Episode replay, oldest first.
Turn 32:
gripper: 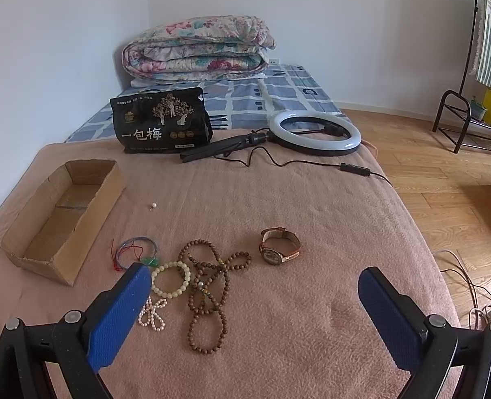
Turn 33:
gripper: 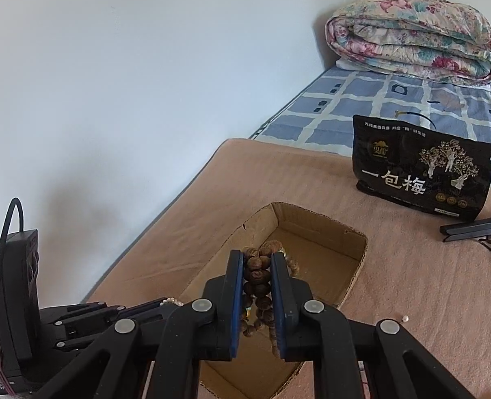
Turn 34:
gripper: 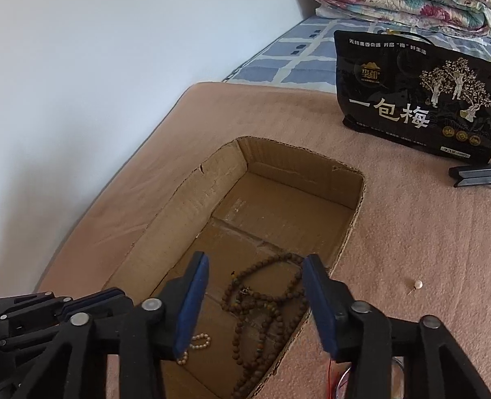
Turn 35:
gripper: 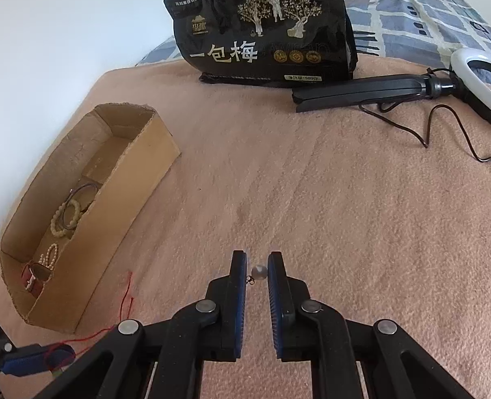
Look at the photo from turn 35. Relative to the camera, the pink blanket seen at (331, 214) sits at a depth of 7.6 inches.
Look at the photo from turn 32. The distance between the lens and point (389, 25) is 47.6 inches.
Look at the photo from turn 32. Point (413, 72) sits 55.4 inches from the camera.
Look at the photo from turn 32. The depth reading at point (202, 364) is 9.5 inches.
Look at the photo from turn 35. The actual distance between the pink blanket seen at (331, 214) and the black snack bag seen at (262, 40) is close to 8.3 inches.
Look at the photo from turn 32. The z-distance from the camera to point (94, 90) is 34.5 inches.
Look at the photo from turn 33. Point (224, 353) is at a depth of 2.6 inches.
